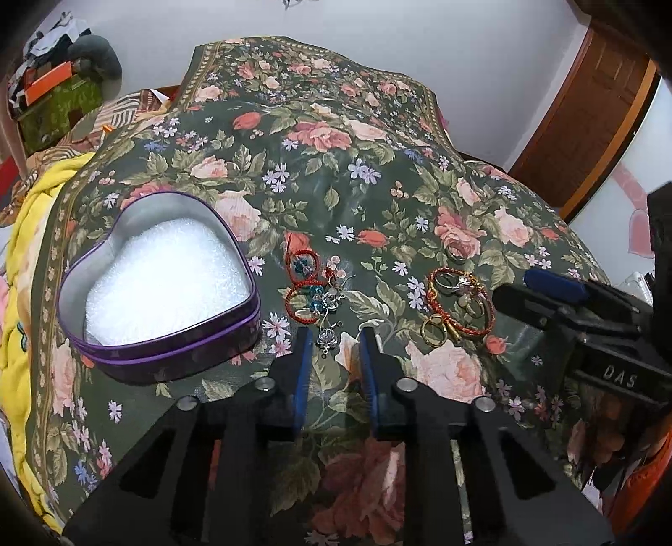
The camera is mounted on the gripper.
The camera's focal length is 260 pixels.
Between the surface at (479, 204) and the surface at (339, 424), the one lying at greater depth is the surface at (479, 204).
Comparing how far the surface at (202, 147) and the surface at (485, 378) are from the camera, the nearer is the surface at (485, 378).
The depth of the surface at (505, 178) is 10.9 inches.
The surface at (499, 350) sits 6.2 inches from the camera.
In camera coordinates, the surface at (182, 122) has a depth of 8.2 inches.
